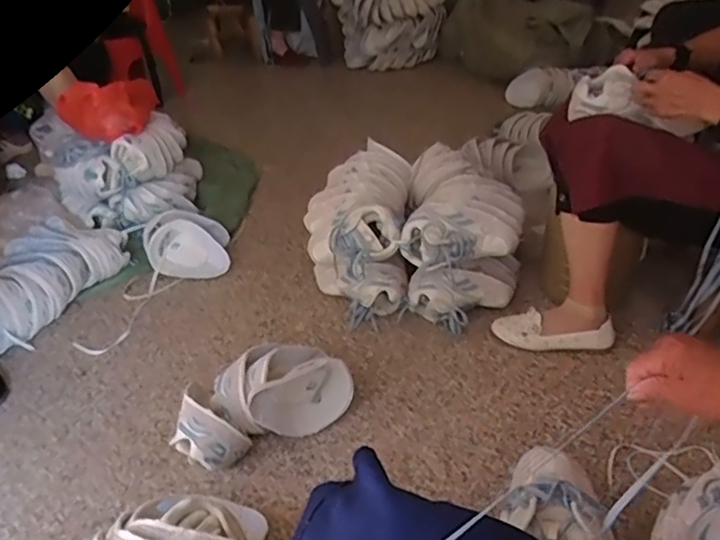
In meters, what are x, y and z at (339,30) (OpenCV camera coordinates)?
(-0.096, -1.142, 2.770)

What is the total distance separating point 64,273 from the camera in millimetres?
1357

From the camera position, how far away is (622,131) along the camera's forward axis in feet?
3.317

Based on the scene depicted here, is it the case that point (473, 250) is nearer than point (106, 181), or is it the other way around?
point (473, 250)

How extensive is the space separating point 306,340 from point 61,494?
0.539 metres

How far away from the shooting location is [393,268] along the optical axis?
127.8 centimetres

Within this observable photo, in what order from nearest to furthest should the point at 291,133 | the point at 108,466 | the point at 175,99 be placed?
the point at 108,466 → the point at 291,133 → the point at 175,99

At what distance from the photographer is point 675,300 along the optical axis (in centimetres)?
130.8

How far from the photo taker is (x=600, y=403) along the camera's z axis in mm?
1085

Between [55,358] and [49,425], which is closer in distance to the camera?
[49,425]

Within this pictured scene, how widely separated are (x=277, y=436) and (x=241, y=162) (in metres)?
1.121

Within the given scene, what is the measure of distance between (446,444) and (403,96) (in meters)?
1.320

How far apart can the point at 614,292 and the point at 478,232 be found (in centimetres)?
41.3

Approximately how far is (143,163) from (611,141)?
1122mm

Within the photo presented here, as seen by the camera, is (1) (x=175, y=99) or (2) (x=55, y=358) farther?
(1) (x=175, y=99)

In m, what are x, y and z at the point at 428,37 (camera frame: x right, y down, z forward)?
(0.308, -1.041, 2.601)

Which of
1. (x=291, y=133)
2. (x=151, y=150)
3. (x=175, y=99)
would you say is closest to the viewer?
(x=151, y=150)

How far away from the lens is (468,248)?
1.166 metres

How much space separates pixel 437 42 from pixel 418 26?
163 millimetres

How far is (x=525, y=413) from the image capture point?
1.079m

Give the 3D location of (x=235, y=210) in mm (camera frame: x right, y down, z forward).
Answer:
(-361, -171, 1675)

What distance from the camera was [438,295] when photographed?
1.225m

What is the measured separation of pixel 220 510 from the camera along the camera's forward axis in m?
0.795
